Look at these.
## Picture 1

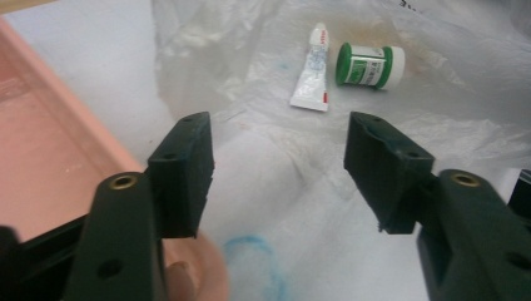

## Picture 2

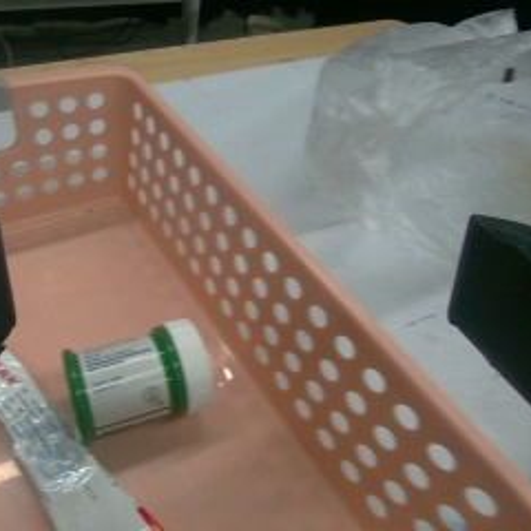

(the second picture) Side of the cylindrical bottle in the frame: left.
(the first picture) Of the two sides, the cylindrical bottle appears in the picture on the right.
